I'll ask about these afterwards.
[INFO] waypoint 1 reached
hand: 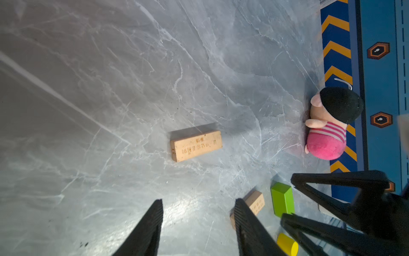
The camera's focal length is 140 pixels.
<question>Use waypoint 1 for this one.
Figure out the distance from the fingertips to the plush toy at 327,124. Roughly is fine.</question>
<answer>Around 42 cm.</answer>
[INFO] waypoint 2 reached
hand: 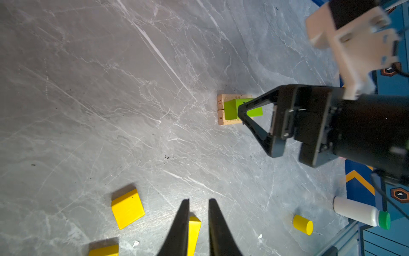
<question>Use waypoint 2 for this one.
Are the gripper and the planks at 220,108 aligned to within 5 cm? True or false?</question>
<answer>True.</answer>
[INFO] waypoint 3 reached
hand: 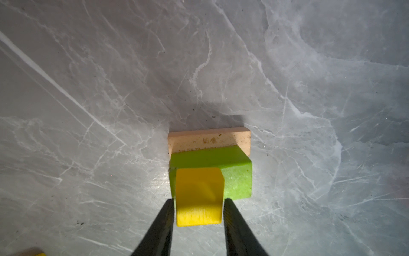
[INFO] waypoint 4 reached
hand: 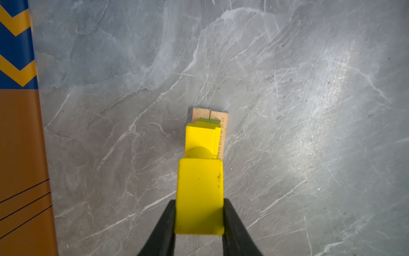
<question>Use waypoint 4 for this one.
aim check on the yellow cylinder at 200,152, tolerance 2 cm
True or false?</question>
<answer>True.</answer>
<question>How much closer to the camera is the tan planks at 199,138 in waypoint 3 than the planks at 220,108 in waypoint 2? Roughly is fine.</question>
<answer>13 cm.</answer>
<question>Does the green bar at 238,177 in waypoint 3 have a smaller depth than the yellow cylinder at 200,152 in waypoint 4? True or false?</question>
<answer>True.</answer>
